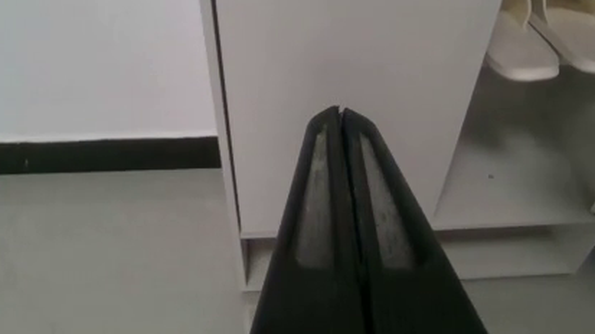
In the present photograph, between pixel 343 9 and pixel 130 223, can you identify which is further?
pixel 130 223

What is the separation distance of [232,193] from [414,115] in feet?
0.65

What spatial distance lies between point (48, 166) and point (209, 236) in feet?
1.00

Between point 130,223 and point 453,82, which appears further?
point 130,223

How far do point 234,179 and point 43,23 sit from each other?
37.3cm

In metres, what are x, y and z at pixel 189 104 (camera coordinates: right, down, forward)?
(-0.168, -0.097, 0.728)

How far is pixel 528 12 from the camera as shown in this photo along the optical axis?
0.50m

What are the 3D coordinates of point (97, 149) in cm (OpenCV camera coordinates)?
(-32.6, -3.0, 76.9)

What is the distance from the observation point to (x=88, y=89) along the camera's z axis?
700 mm

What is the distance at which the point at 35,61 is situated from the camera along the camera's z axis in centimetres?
66.3

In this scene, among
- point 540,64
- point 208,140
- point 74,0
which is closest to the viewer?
point 540,64

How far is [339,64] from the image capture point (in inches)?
15.51

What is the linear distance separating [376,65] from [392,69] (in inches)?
0.61

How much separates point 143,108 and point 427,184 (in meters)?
0.45

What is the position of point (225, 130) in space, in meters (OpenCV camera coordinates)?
(-0.064, -0.033, 0.420)

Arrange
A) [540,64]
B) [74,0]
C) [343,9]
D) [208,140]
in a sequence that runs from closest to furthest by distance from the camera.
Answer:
[343,9]
[540,64]
[74,0]
[208,140]

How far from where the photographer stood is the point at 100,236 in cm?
71.9

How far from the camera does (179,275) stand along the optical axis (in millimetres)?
678

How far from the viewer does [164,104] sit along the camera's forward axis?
72.6cm

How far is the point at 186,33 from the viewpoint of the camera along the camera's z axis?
2.117ft

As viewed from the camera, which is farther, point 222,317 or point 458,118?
point 222,317

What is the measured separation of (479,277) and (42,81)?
0.69 meters

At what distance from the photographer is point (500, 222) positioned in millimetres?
593
